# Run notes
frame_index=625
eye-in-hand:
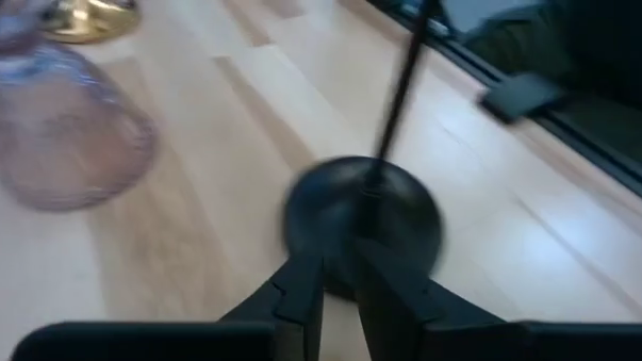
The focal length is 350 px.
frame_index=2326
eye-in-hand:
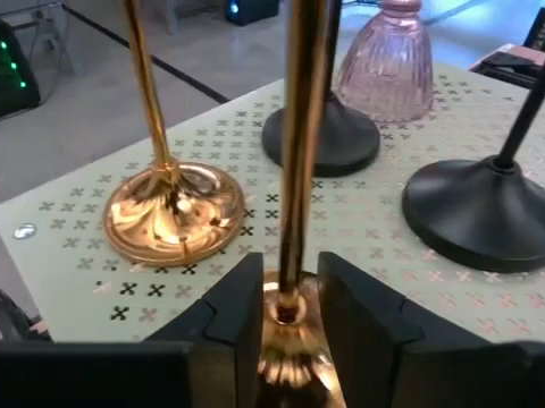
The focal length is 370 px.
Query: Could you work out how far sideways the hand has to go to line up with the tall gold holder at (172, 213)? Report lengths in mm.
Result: 49 millimeters left
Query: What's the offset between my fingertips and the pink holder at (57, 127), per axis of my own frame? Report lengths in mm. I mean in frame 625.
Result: 115 millimeters left, 34 millimeters up, 47 millimeters forward
